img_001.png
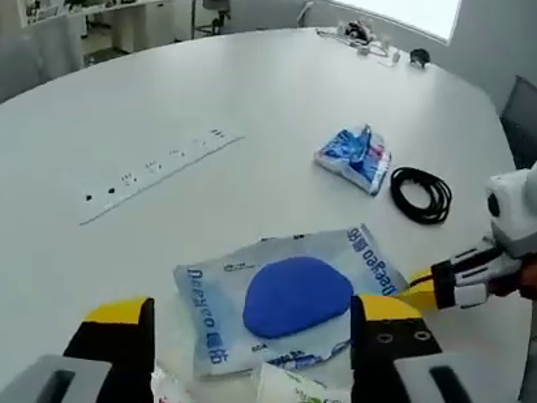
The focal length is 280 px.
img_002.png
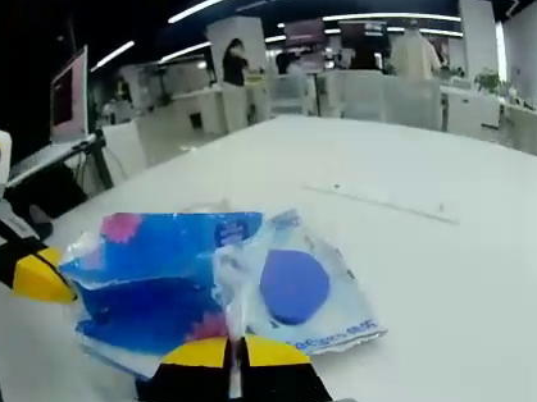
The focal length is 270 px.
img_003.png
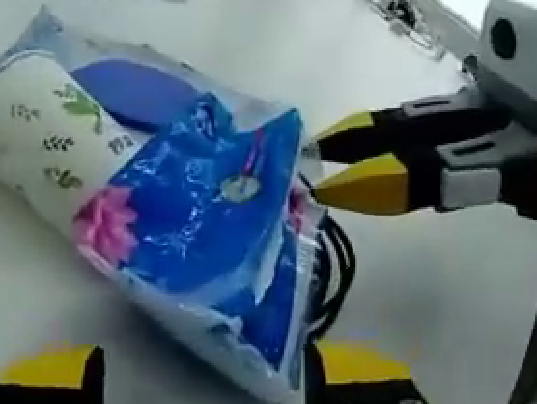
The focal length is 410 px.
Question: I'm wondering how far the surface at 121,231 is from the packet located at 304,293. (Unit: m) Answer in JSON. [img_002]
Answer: {"value_m": 0.181}

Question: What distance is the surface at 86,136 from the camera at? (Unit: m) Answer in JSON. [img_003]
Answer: {"value_m": 0.153}

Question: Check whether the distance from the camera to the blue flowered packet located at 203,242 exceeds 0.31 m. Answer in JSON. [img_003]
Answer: {"value": false}

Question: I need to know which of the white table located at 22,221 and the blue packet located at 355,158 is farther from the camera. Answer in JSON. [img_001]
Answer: {"value": "blue packet"}

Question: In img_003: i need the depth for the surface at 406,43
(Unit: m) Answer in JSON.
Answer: {"value_m": 1.123}

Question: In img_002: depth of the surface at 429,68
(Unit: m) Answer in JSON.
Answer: {"value_m": 1.971}

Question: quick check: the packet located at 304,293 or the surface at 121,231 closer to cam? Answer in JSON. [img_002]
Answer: {"value": "surface at 121,231"}

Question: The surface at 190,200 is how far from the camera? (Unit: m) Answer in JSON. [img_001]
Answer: {"value_m": 0.328}

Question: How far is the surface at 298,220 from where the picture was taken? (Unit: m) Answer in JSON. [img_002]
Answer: {"value_m": 0.361}

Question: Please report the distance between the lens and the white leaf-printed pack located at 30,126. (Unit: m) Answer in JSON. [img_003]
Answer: {"value_m": 0.143}

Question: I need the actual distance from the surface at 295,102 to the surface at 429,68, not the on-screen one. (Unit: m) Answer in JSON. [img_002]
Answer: {"value_m": 1.560}

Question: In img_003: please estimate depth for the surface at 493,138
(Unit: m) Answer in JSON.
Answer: {"value_m": 0.195}

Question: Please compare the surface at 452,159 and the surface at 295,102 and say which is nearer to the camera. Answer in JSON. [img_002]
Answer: {"value": "surface at 452,159"}

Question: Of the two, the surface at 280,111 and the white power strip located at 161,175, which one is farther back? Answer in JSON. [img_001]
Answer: {"value": "surface at 280,111"}

